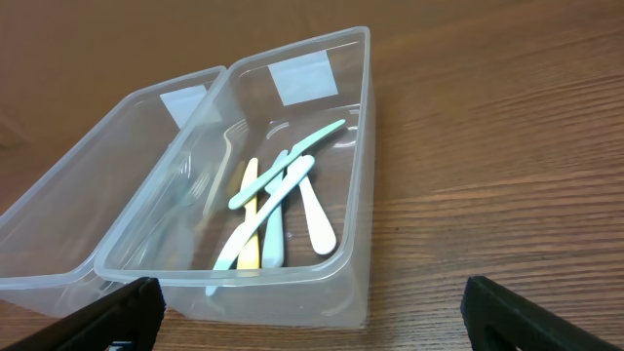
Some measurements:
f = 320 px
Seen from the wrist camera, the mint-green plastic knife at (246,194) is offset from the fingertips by 7.3 cm to the left.
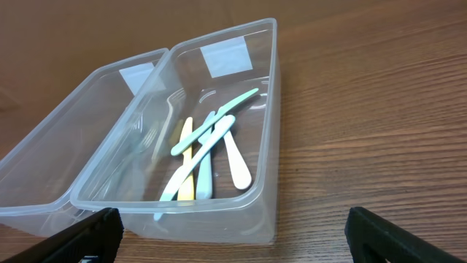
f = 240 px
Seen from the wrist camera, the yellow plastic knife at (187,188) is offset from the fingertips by 5.6 cm to the left.
